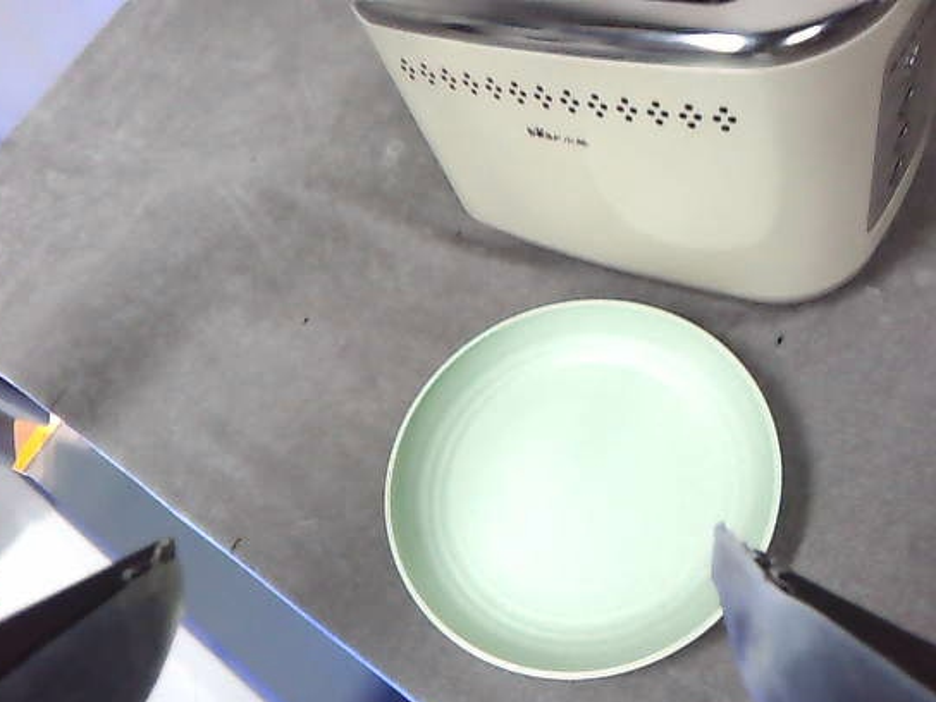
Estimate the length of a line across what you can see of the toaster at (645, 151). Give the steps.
True span ~ 24.3 cm
Edge pixels: (434, 151), (923, 151)
Apparent span = 923 - 434 = 489 px
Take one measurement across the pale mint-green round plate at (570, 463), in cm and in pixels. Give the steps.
True span ~ 19.9 cm
Edge pixels: (471, 650), (691, 324)
Apparent span = sqrt((691 - 471)**2 + (650 - 324)**2) = 393 px
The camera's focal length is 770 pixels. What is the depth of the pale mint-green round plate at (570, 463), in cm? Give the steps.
Distance = focal length * true span / apparent span = 770 * 19.9 / 393 = 39.0 cm
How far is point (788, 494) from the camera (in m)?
0.369
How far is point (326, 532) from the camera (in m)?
0.453
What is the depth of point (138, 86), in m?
0.741
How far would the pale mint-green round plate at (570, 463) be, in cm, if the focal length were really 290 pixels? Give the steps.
Distance = focal length * true span / apparent span = 290 * 19.9 / 393 = 14.7 cm
